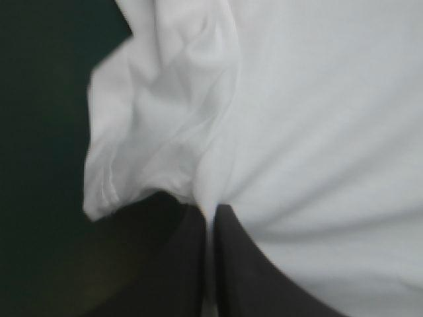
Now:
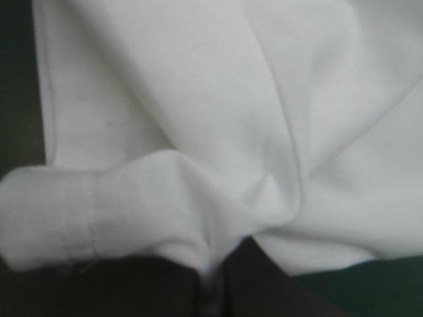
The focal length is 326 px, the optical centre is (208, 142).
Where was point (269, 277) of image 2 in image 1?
on the gripper
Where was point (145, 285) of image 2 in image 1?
on the gripper
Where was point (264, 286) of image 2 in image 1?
on the gripper
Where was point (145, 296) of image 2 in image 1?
on the gripper
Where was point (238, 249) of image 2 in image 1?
on the gripper
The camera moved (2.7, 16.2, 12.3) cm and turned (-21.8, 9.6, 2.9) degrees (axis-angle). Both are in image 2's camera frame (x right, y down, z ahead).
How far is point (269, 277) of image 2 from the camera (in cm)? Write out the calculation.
In image 1: it moves with the camera, so can't triangulate
Depth by eye ~ 7.2 cm
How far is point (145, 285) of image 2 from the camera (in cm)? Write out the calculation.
In image 1: it moves with the camera, so can't triangulate
Depth by eye ~ 6.9 cm
